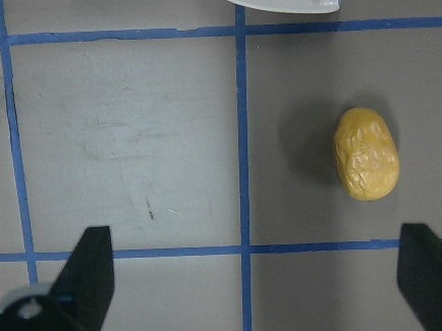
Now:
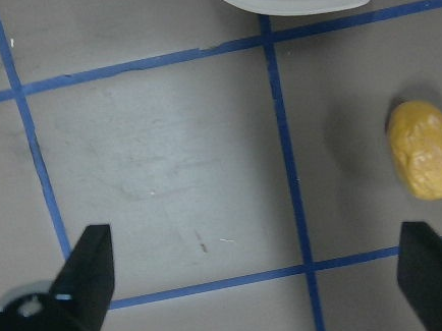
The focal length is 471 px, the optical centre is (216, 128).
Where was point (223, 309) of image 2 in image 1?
[160, 275]
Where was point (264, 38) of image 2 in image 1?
[237, 29]
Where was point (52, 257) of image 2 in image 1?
[8, 199]
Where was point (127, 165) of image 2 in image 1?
[93, 126]
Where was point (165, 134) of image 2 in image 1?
[132, 103]
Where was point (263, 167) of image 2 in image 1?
[218, 148]
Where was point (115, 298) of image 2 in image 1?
[60, 250]
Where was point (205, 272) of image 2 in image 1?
[148, 238]
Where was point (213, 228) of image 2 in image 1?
[163, 198]
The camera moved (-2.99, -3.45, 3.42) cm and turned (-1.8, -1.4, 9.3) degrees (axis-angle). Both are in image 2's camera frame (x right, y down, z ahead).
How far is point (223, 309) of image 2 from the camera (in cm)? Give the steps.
In image 1: (160, 275)
Lens distortion: small
With the camera's turn undone = (160, 275) rotated by (1.8, 1.4, -9.3) degrees = (195, 265)
Shift in y = 265 − 309 = -44 px
Pixels from centre = 265 − 128 = 137 px
Depth = (focal length × move down − pixels from centre × move ahead) ÷ shift = (471 × (-3.45) − 137 × 3.42) ÷ (-44) = (-1624.95 − 468.54) ÷ (-44) = -2093.49 ÷ (-44) = 47.6 cm
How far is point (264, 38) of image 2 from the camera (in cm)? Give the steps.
In image 1: (237, 29)
Lens distortion: small
With the camera's turn undone = (237, 29) rotated by (1.8, 1.4, -9.3) degrees = (231, 10)
Shift in x = 231 − 264 = -33 px
Pixels from centre = 231 − 216 = 15 px
Depth = (focal length × move right − pixels from centre × move ahead) ÷ shift = (471 × (-2.99) − 15 × 3.42) ÷ (-33) = (-1408.29 − 51.3) ÷ (-33) = -1459.59 ÷ (-33) = 44.2 cm
